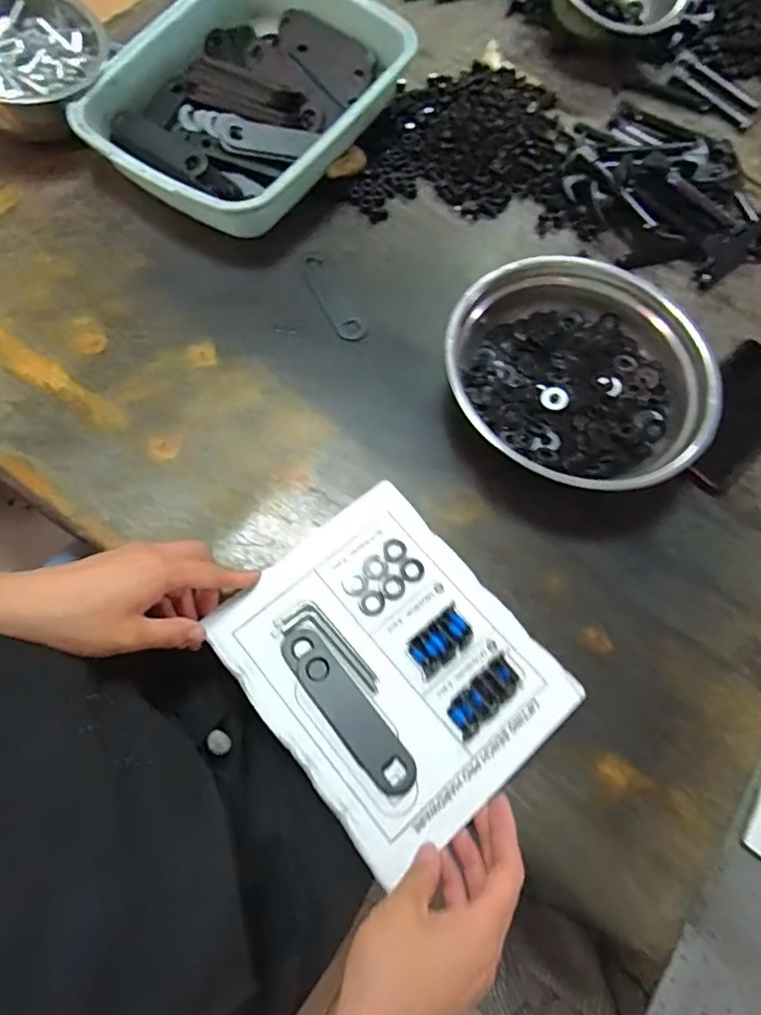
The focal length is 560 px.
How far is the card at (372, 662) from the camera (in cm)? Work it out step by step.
Opposite edges: (289, 552), (492, 799)
Real span ≈ 23.5 cm
Apparent span = √((492 − 289)² + (799 − 552)²) = 320 px
Depth = focal length × real span / apparent span = 560 × 23.5 / 320 = 41.1 cm
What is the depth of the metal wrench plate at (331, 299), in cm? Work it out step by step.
Opposite edges: (307, 255), (357, 342)
Real span ≈ 9.7 cm
Apparent span = √((357 − 307)² + (342 − 255)²) = 100 px
Depth = focal length × real span / apparent span = 560 × 9.7 / 100 = 54.3 cm
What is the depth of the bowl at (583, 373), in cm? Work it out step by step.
Opposite edges: (446, 373), (720, 373)
Real span ≈ 23.6 cm
Apparent span = 720 − 446 = 274 px
Depth = focal length × real span / apparent span = 560 × 23.6 / 274 = 48.2 cm
